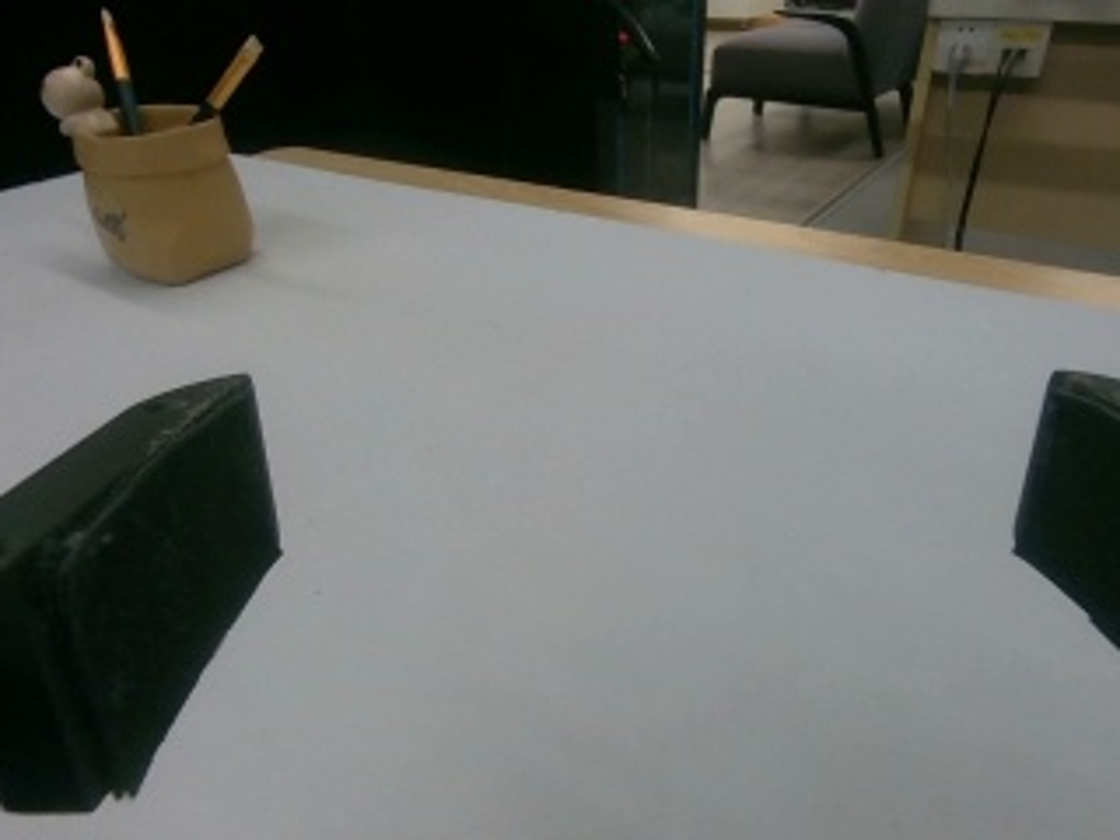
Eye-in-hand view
How wide is the holder, for grasping purposes?
Answer:
Approximately 0.076 m.
Tell me the distance from the viewpoint to the holder.
Answer:
Approximately 0.380 m.
